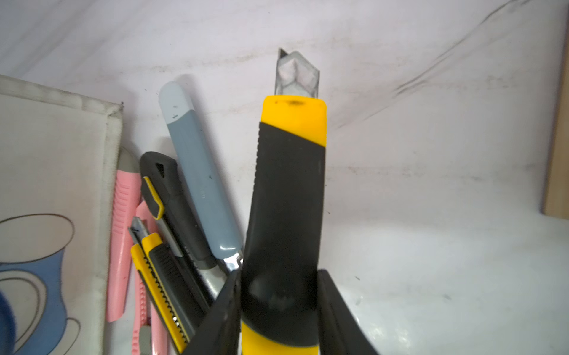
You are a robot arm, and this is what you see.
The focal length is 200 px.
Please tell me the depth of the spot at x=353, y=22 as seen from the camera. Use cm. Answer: 14.6 centimetres
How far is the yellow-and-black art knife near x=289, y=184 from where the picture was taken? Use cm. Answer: 8.8 centimetres
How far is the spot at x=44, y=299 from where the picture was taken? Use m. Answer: 0.160 metres
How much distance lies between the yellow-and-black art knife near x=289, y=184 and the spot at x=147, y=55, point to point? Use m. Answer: 0.201 metres
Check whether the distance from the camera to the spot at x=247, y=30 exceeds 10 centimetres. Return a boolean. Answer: true
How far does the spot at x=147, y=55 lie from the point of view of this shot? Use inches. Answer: 7.6 inches
